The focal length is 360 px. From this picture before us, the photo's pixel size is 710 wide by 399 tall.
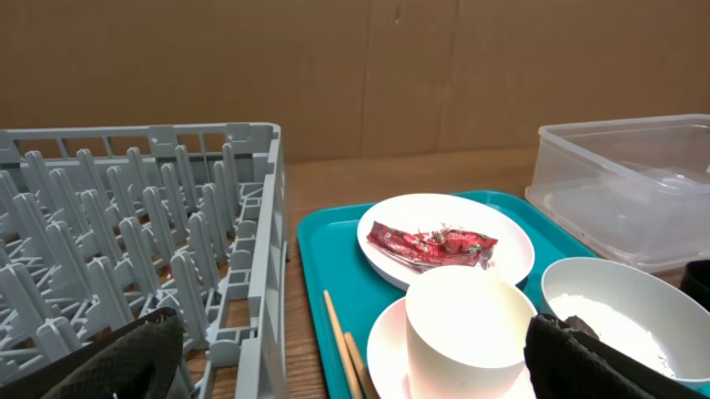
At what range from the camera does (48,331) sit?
0.620ft

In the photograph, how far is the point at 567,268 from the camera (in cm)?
31.9

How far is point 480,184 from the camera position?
1.830ft

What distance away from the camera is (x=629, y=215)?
373 millimetres

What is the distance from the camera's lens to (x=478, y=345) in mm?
191

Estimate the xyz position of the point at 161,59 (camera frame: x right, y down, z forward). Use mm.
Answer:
(-268, -195, 492)

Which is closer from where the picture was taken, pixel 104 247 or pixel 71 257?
pixel 71 257

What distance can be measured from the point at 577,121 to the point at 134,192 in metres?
0.775

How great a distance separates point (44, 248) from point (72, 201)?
67 millimetres

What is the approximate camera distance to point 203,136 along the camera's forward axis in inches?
18.05

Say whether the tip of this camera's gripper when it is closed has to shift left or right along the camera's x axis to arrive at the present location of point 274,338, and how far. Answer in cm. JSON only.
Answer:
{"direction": "left", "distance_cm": 4.8}

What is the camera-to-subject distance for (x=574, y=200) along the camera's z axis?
1.440 ft

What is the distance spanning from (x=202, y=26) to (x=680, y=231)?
2.002ft

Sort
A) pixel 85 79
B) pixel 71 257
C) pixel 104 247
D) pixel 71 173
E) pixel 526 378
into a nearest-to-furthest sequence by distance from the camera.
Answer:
pixel 526 378 < pixel 71 257 < pixel 104 247 < pixel 71 173 < pixel 85 79

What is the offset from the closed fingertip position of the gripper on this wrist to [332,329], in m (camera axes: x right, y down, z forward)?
(-0.019, 0.075, 0.207)

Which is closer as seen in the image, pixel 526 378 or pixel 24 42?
pixel 526 378

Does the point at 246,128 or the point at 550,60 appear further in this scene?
the point at 550,60

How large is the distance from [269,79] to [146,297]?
1.158 ft

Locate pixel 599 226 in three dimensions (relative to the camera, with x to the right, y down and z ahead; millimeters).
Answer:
(283, 30, 415)

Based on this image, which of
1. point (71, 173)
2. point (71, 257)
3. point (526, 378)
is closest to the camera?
point (526, 378)

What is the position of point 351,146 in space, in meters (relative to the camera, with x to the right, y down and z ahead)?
(-0.009, -0.093, 0.623)

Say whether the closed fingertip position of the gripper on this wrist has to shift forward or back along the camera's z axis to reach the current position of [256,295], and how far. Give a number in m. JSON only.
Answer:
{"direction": "forward", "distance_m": 0.107}

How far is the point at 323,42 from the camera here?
1.730ft

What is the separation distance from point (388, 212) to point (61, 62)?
0.472 meters

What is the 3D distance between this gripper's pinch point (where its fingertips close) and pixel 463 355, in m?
0.114

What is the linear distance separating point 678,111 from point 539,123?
1.116 feet

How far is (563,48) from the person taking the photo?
622 millimetres
